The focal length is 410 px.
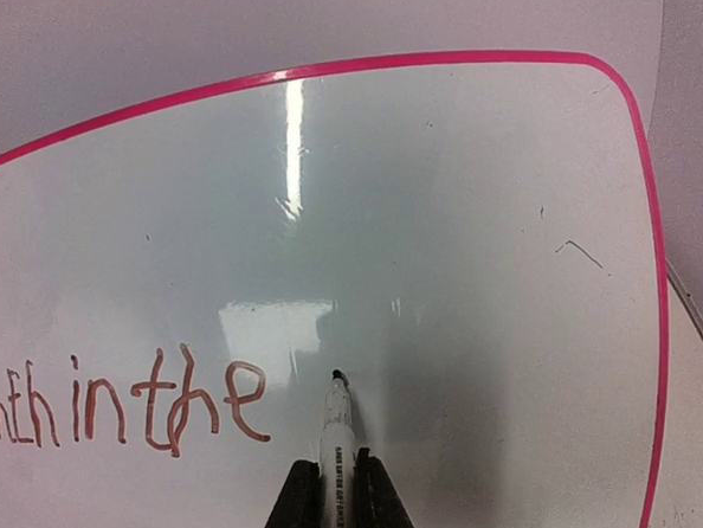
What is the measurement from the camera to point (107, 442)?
150 mm

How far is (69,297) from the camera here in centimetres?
15.1

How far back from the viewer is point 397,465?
0.478 feet

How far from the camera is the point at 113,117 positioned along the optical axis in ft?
0.49

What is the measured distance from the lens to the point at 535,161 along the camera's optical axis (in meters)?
0.15

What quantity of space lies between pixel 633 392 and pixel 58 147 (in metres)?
0.28

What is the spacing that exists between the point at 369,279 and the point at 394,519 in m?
0.09

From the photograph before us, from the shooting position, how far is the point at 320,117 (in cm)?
14.8

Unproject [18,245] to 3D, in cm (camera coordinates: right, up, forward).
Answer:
(-16.1, 1.0, 15.2)

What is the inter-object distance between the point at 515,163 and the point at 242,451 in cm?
15.6

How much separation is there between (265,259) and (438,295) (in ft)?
0.21

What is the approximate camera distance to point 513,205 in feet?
0.48

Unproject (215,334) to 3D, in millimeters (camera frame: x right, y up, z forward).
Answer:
(-52, -27, 149)

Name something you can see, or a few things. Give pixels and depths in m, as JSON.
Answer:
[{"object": "white marker", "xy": [336, 431], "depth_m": 0.094}]

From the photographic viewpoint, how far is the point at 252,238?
149mm
